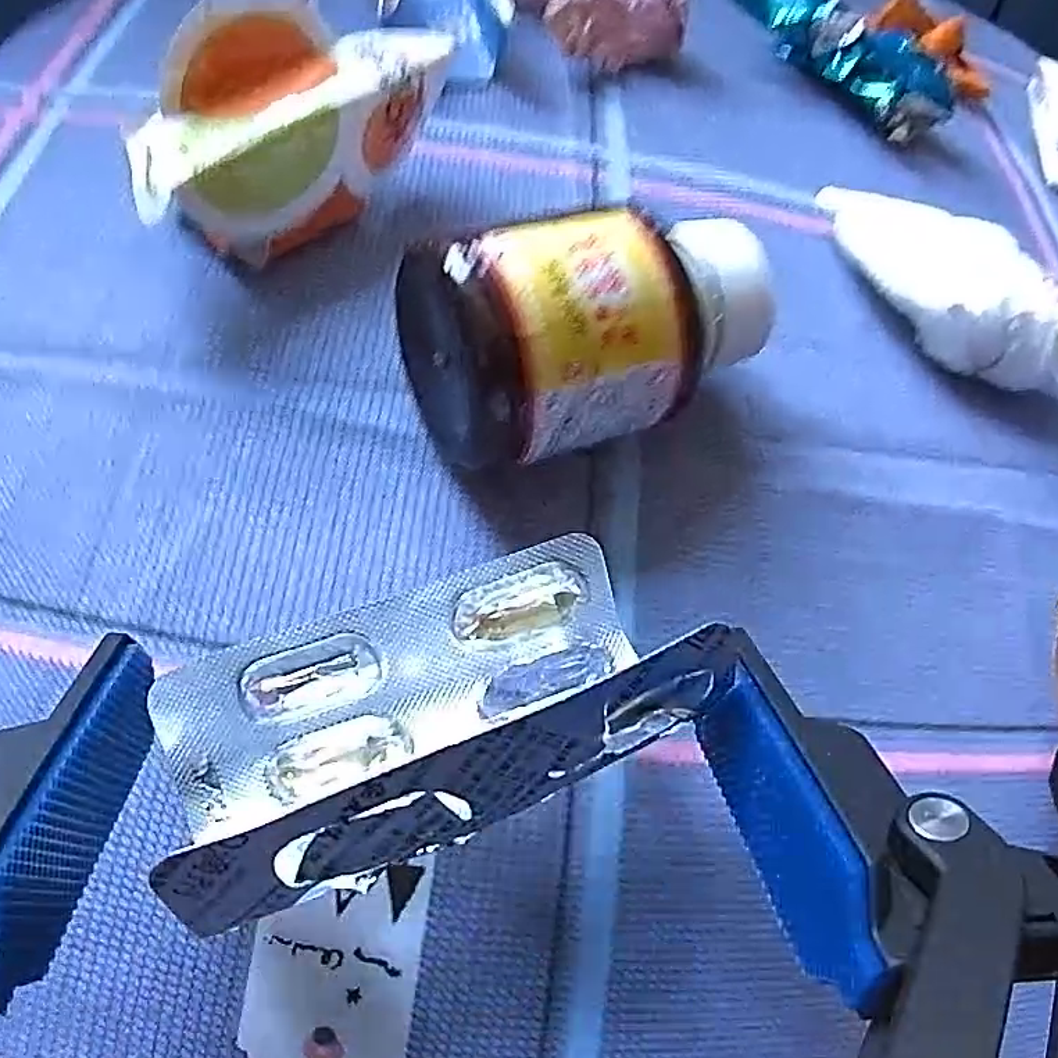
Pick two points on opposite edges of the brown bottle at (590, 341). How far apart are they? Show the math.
Physical size ≈ 4.0 cm
Endpoints: (564, 215), (610, 438)
Size in pixels = √((610 - 564)² + (438 - 215)²) = 228 px
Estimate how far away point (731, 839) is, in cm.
13.1
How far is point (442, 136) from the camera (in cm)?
22.2
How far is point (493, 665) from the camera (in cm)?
12.4
